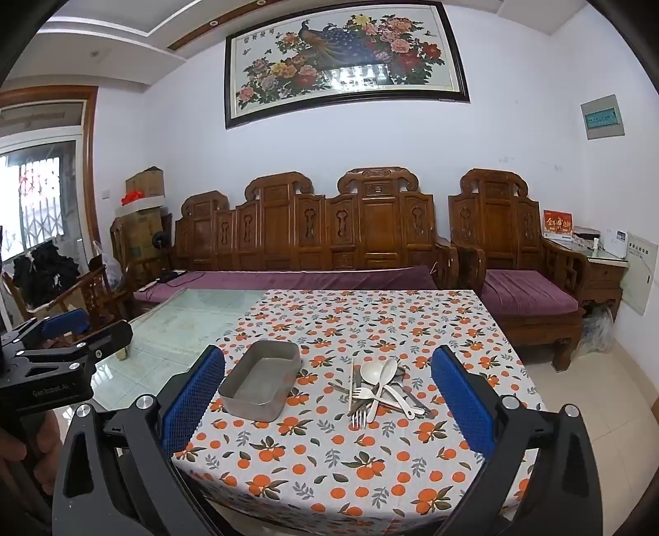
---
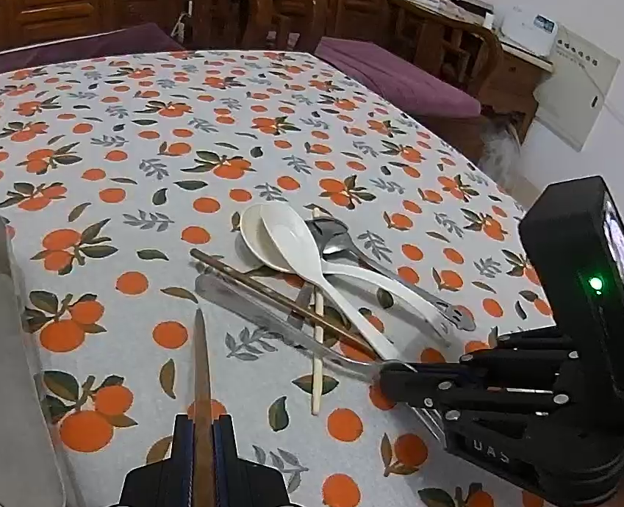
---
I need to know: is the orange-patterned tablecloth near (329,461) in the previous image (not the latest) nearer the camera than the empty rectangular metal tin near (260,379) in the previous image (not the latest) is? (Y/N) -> Y.
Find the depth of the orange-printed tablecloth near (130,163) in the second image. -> 0.4 meters.
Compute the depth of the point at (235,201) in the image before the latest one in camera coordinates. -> 1.9 meters.
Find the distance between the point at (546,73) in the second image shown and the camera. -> 1.6 meters.
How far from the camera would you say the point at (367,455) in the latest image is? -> 0.2 meters.
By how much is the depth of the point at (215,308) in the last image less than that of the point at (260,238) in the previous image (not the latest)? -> 1.5 meters.
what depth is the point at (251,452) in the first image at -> 0.3 meters.
